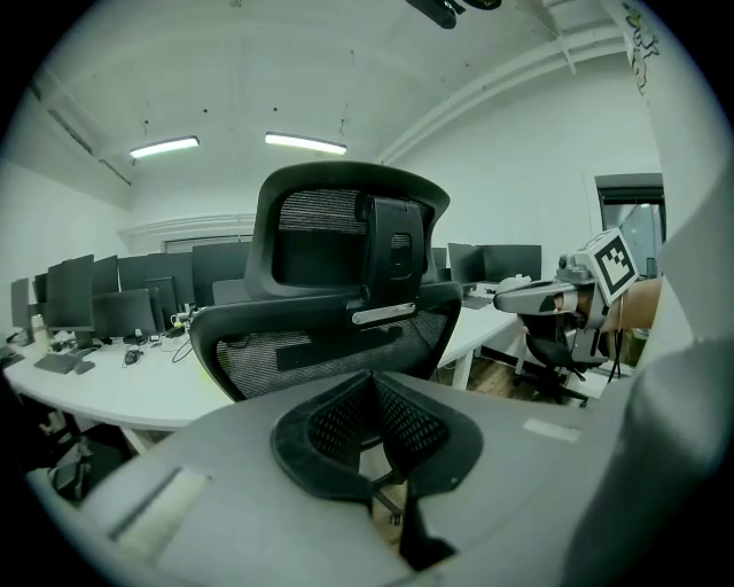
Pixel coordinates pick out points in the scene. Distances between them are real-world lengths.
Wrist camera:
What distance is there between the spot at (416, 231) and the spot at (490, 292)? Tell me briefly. roughly 1.57 meters
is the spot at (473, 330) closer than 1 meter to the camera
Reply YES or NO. YES
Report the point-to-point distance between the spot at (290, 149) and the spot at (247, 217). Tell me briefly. Roughly 1.40 meters in a straight line.
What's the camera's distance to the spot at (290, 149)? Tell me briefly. Estimated at 2.30 meters.
